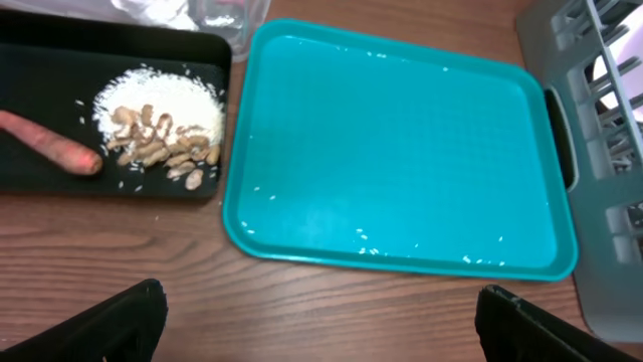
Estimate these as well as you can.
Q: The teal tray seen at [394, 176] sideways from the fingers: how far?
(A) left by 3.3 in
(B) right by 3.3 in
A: (B) right by 3.3 in
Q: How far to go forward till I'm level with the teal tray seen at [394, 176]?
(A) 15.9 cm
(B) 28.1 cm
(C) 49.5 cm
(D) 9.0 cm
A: (B) 28.1 cm
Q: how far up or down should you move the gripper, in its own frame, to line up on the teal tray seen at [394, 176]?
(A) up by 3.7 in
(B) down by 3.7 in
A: (B) down by 3.7 in
